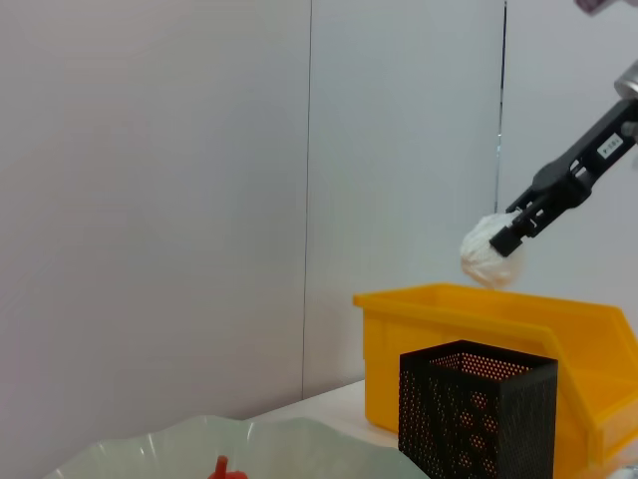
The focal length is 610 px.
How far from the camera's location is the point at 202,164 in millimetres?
547

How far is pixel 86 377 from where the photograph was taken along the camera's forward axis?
485 millimetres

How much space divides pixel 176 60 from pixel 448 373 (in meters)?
0.342

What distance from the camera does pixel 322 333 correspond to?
0.679 meters

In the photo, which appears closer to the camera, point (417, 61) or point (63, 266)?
point (63, 266)

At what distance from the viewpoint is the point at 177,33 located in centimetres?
51.8

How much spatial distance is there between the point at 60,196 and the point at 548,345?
1.216ft

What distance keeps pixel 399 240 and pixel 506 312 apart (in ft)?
0.675

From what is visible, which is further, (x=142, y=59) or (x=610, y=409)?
(x=142, y=59)

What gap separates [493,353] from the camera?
0.417 meters

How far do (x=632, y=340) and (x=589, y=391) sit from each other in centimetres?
5.7

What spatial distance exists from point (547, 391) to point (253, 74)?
1.250ft

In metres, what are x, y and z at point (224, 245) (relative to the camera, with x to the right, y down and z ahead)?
(-0.083, 0.004, 0.571)

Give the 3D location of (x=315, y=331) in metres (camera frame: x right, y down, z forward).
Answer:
(0.003, 0.100, 0.670)

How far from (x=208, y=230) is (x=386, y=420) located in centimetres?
23.7

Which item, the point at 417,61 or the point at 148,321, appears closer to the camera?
the point at 148,321

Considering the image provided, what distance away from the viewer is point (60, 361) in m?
0.469

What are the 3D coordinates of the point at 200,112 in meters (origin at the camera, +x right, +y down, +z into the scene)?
(-0.099, -0.115, 0.541)

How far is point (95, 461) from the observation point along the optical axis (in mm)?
366

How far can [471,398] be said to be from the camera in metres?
0.351

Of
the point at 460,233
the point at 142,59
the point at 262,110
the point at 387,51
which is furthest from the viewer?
the point at 460,233

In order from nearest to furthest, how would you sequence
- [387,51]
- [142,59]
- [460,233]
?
[142,59] < [387,51] < [460,233]

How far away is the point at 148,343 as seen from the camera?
1.713 feet
